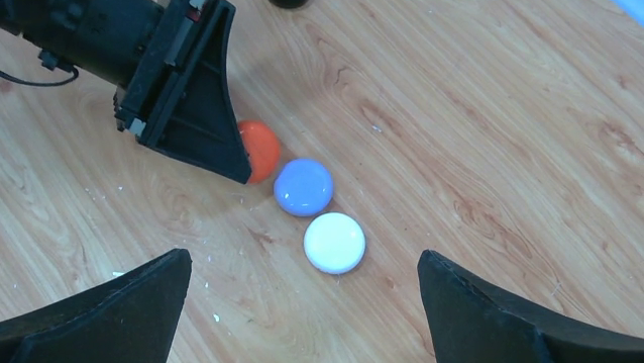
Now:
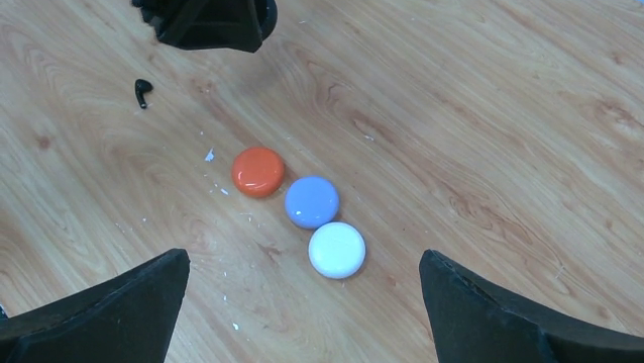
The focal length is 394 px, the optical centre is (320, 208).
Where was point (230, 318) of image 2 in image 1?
[211, 307]
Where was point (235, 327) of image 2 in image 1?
[216, 318]
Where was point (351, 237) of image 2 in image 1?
[352, 231]
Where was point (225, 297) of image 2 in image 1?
[207, 284]
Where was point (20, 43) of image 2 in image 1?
out of view
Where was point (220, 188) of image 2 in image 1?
hidden
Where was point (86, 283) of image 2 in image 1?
[44, 255]
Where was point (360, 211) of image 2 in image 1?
[362, 205]
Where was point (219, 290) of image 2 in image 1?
[200, 276]
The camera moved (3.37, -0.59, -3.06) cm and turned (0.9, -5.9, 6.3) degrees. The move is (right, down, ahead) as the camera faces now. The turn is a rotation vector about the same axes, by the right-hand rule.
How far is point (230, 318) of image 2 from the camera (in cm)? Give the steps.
Match in image 1: (211, 307)
Lens distortion: small
Without the rotation = (211, 307) rotated by (-0.9, 5.9, -6.3) degrees = (265, 320)
Parallax in x = 265 - 230 = 35 px
Pixels from centre = 265 - 320 = -55 px
Depth = (focal length * move right - pixels from centre * move ahead) / parallax = (394 * 3.37 - (-55) * (-3.06)) / 35 = (1327.78 - 168.3) / 35 = 1159.48 / 35 = 33.1 cm
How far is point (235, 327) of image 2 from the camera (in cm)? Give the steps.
Match in image 1: (216, 318)
Lens distortion: small
Without the rotation = (216, 318) rotated by (-0.9, 5.9, -6.3) degrees = (271, 331)
Parallax in x = 271 - 235 = 36 px
Pixels from centre = 271 - 320 = -49 px
Depth = (focal length * move right - pixels from centre * move ahead) / parallax = (394 * 3.37 - (-49) * (-3.06)) / 36 = (1327.78 - 149.94) / 36 = 1177.84 / 36 = 32.7 cm
